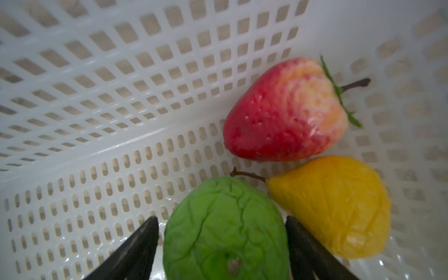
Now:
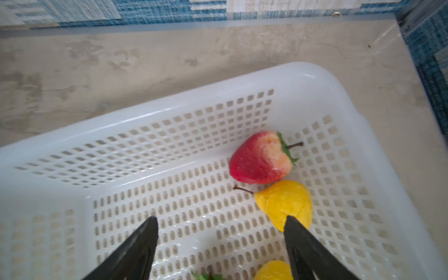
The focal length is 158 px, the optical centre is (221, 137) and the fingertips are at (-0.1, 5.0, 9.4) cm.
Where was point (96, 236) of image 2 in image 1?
[14, 254]
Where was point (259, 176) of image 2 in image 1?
[282, 148]
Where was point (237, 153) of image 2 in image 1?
[237, 108]
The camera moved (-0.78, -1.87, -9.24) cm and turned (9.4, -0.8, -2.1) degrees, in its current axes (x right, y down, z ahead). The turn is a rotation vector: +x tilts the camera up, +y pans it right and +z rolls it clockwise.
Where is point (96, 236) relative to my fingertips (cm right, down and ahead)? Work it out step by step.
Same point in image 1: (14, 254)
Lens distortion: small
Without the rotation = (14, 254) rotated by (-9.4, 0.8, 2.1) degrees = (-15, 288)
Parallax in x = -15 - 96 = -111 px
Pixels from centre = -15 - 221 = -236 px
Depth = (focal length * move right - pixels from centre * move ahead) / parallax = (158 * (-0.78) - (-236) * (-9.24)) / (-111) = (-123.24 - 2180.64) / (-111) = -2303.88 / (-111) = 20.8 cm
Right of the camera: about -16.5 cm
Down from the camera: about 12.2 cm
Offset = (right, down, depth) - fingertips = (-16.5, 12.2, 20.8) - (-0.1, 5.0, 9.4) = (-16.4, 7.2, 11.4) cm
Between the fingers? no
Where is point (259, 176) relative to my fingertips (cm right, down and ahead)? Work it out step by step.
Same point in image 1: (282, 148)
Lens distortion: small
Without the rotation = (282, 148) rotated by (-9.4, 0.8, 2.1) degrees = (285, 177)
Parallax in x = 285 - 259 = 26 px
Pixels from centre = 285 - 221 = 64 px
Depth = (focal length * move right - pixels from centre * move ahead) / parallax = (158 * (-0.78) - 64 * (-9.24)) / 26 = (-123.24 - (-591.36)) / 26 = 468.12 / 26 = 18.0 cm
Right of the camera: about 4.4 cm
Down from the camera: about 4.1 cm
Offset = (right, down, depth) - fingertips = (4.4, 4.1, 18.0) - (-0.1, 5.0, 9.4) = (4.5, -0.9, 8.6) cm
Between the fingers? no
